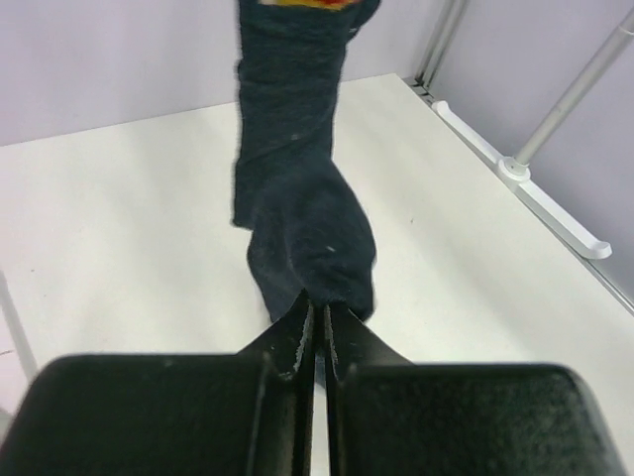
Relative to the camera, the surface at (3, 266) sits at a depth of forty centimetres.
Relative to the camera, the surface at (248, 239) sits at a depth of forty-seven centimetres.
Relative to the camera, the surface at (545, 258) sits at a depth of fifty-four centimetres.
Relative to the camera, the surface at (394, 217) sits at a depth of fifty-four centimetres.
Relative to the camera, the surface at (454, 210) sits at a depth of fifty-seven centimetres.
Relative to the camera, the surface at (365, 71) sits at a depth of seventy-one centimetres.
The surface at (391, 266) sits forty-nine centimetres from the camera.
